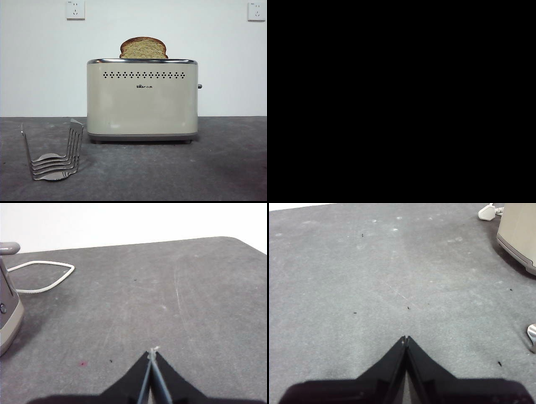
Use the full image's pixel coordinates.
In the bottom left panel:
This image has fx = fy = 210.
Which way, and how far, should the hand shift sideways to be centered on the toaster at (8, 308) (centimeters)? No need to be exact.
Left 20cm.

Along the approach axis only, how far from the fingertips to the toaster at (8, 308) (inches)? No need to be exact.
7in.

